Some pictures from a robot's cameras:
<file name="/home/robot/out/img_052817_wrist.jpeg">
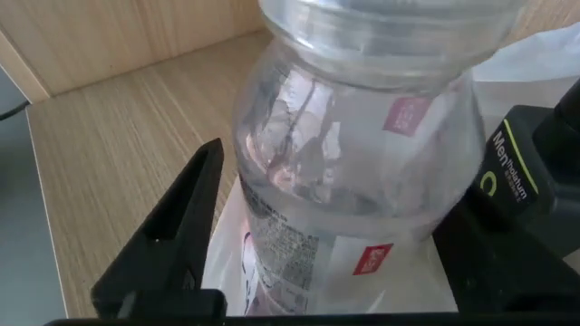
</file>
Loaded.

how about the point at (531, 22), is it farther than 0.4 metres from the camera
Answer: no
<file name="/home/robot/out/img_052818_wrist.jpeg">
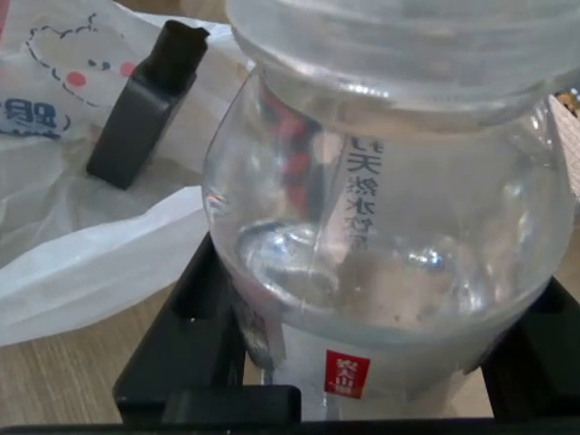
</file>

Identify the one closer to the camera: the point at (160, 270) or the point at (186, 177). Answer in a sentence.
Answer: Looking at the point at (160, 270) and the point at (186, 177), the camera sits closer to the point at (160, 270).
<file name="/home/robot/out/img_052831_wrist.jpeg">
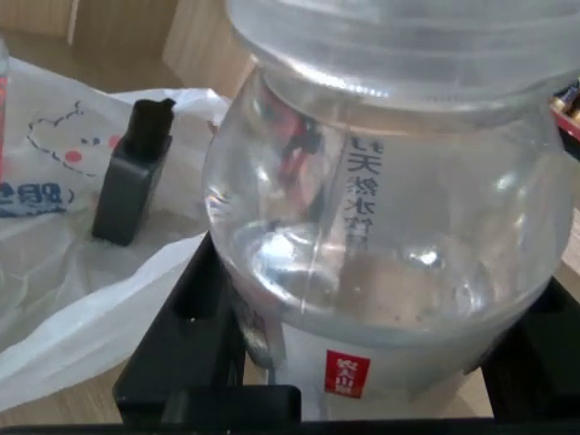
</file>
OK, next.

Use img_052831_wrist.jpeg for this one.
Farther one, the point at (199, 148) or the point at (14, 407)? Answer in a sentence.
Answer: As for the point at (199, 148) and the point at (14, 407), the farther away is the point at (199, 148).
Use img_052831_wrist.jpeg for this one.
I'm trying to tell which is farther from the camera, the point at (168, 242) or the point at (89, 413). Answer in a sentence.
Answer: From the camera's viewpoint, the farther of the point at (168, 242) and the point at (89, 413) is the point at (168, 242).
